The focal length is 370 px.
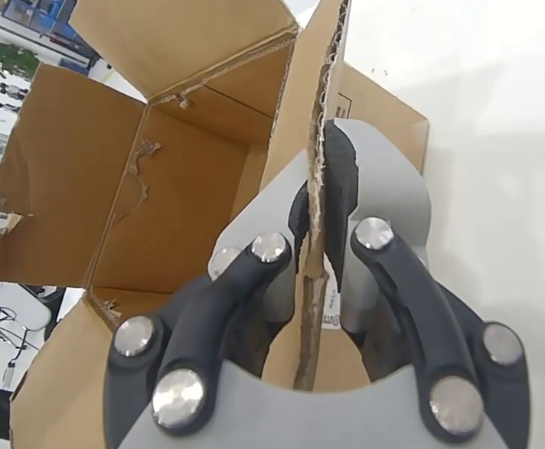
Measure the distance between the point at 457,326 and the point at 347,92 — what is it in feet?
0.621

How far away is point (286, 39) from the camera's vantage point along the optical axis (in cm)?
23.0

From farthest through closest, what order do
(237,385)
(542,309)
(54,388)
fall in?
(54,388) → (542,309) → (237,385)

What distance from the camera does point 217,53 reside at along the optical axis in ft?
0.944

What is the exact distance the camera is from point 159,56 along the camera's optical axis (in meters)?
0.343

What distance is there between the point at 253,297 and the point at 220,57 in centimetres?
25.8

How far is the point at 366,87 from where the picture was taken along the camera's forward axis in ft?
0.774

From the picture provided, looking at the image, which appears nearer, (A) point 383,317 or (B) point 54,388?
(A) point 383,317

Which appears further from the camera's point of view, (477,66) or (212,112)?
(212,112)

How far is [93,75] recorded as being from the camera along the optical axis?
579.9 cm

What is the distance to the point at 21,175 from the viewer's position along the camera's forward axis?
40.7 cm

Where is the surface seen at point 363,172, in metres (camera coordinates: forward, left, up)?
(0.102, -0.025, 0.014)

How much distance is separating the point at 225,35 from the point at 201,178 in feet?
0.916

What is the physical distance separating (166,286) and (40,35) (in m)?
6.740

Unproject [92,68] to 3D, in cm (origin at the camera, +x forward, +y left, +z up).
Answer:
(598.5, 298.2, 252.1)

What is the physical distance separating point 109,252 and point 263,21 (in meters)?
0.350

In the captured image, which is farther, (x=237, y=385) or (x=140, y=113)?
(x=140, y=113)

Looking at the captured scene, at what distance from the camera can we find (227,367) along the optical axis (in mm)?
74

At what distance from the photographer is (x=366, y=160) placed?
0.104m

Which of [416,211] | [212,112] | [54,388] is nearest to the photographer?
[416,211]

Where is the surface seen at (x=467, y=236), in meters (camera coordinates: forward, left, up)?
(0.268, -0.146, -0.012)

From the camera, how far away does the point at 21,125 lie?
0.399 metres
